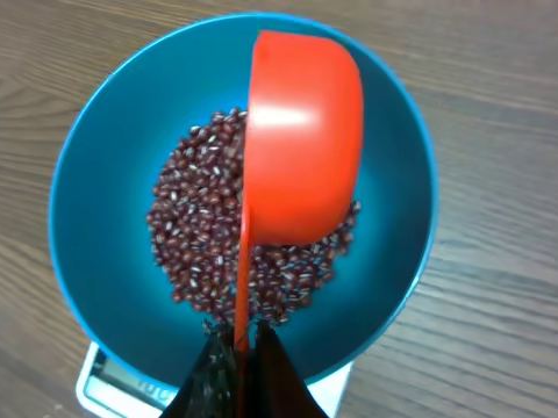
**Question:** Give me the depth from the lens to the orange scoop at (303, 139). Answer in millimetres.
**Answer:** I'd say 90 millimetres.

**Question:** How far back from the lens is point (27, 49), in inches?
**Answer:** I'd estimate 12.8 inches.

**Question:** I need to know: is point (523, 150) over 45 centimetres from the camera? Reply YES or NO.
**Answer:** NO

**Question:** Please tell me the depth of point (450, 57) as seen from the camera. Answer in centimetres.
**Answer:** Somewhere near 26.9 centimetres.

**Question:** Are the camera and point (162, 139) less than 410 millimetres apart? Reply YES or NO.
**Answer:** YES

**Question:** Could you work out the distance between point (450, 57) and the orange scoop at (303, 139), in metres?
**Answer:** Best guess: 0.230 metres.

